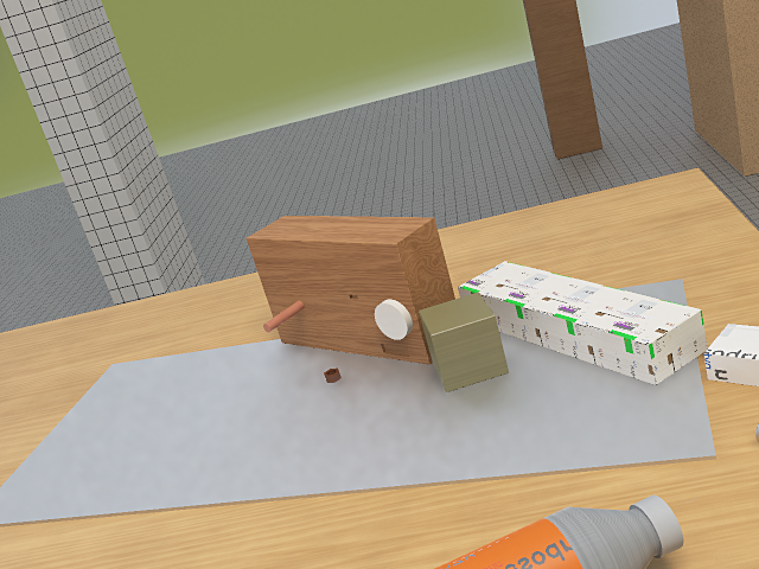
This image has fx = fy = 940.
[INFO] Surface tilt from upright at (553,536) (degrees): 80
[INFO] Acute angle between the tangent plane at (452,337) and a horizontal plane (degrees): 90
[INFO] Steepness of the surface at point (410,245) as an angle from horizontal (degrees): 90
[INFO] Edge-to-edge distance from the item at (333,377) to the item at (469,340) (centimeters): 8
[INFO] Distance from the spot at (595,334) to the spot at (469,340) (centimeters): 10
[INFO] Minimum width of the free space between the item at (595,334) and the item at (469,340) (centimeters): 2
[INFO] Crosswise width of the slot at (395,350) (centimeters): 1
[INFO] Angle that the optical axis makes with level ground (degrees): 22
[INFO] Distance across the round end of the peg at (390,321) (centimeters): 3
